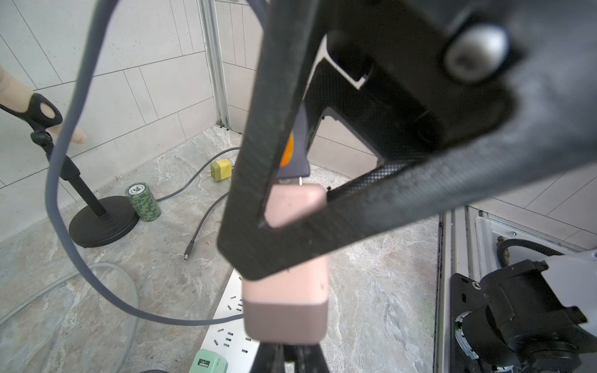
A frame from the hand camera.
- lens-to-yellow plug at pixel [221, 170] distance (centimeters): 49.1
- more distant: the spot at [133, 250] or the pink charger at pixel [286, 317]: spot at [133, 250]
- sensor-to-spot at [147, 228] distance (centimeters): 40.7
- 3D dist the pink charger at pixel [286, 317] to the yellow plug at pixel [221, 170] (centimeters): 46.1
